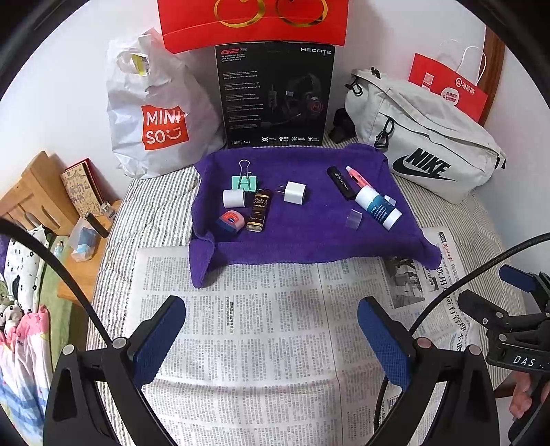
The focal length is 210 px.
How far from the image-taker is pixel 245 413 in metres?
0.170

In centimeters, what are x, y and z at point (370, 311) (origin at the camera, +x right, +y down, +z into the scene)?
(4.9, 3.6, 9.1)

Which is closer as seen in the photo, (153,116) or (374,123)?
(153,116)

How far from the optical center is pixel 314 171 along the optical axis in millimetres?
376

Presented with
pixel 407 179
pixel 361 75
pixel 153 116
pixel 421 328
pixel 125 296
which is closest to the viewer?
pixel 421 328

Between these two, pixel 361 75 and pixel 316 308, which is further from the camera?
pixel 361 75

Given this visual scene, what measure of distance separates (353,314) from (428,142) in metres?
0.344

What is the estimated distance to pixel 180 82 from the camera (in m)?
0.233

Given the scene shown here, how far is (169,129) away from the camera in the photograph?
28.9cm

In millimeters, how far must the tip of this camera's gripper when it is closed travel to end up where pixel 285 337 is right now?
127

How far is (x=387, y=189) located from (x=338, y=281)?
0.202 meters

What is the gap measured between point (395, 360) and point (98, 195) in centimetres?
82.9

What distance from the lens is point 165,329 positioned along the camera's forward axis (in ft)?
0.269

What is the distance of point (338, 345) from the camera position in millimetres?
218

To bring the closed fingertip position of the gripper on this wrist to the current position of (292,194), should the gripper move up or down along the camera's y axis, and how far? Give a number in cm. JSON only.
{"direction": "up", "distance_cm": 10.2}

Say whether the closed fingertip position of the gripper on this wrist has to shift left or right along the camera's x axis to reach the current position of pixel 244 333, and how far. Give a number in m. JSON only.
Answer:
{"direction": "left", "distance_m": 0.032}

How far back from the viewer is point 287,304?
0.822 ft

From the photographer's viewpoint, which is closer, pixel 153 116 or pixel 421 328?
pixel 421 328

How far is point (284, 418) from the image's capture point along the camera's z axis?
0.548 feet

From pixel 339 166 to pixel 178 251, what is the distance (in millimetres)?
325

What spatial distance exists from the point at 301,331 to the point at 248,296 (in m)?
0.079

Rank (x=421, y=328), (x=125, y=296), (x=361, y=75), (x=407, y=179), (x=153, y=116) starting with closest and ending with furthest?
(x=421, y=328), (x=125, y=296), (x=153, y=116), (x=361, y=75), (x=407, y=179)

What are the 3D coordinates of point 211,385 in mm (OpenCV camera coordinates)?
(-69, 168, 191)

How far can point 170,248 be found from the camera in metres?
0.292

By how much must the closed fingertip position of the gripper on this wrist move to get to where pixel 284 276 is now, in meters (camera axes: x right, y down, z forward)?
(0.017, 0.016, 0.141)

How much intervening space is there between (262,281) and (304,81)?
35.4 centimetres

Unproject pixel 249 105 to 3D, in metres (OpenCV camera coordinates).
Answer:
(-0.042, -0.255, 0.346)
